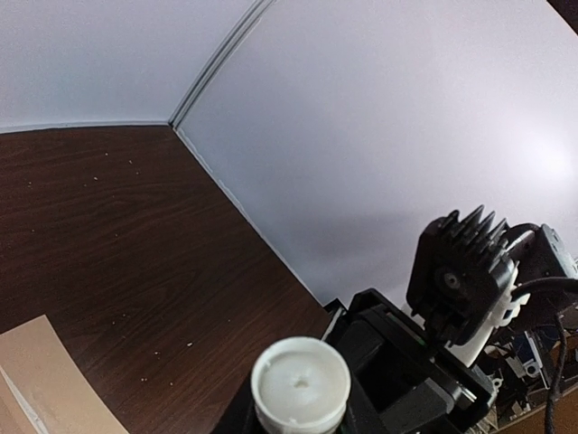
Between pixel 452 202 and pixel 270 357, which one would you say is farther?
pixel 452 202

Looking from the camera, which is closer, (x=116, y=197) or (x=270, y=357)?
(x=270, y=357)

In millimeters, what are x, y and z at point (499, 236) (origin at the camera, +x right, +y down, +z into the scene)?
(71, 4, 90)

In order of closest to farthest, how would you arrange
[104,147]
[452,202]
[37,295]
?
[37,295] < [104,147] < [452,202]

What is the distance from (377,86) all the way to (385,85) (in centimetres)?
1.9

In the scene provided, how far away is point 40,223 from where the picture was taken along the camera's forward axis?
1.169 ft

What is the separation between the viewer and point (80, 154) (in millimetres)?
496

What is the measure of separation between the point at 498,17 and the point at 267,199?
74.6 centimetres

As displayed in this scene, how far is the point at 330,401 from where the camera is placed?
6.0 cm

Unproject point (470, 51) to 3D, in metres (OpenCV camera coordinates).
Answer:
(0.386, -0.389, 0.527)

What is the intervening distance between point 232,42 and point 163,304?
0.678m

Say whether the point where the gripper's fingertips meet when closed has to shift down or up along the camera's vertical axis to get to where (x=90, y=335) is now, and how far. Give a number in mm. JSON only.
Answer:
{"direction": "down", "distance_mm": 94}

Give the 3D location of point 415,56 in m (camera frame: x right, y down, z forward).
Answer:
(0.268, -0.383, 0.578)

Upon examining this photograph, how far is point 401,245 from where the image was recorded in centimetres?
69.8

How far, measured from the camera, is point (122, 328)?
0.369 meters

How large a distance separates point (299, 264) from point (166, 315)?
16.99 inches

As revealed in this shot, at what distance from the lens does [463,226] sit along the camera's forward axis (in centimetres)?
9.3

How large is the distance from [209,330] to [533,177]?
74.0cm

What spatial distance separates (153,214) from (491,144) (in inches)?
28.78

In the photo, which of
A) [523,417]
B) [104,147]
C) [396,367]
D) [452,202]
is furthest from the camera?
[523,417]

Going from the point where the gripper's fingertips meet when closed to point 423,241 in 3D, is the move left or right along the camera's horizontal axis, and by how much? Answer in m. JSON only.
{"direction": "right", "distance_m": 0.045}

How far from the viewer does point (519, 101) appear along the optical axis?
0.511 m

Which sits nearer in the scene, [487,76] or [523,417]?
[487,76]

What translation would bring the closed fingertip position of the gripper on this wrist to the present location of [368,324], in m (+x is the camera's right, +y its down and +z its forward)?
(0.035, -0.003, 0.055)

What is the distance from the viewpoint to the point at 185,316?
46.4 centimetres

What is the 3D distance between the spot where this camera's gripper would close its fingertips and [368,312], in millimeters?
72

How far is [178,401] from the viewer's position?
1.165 feet
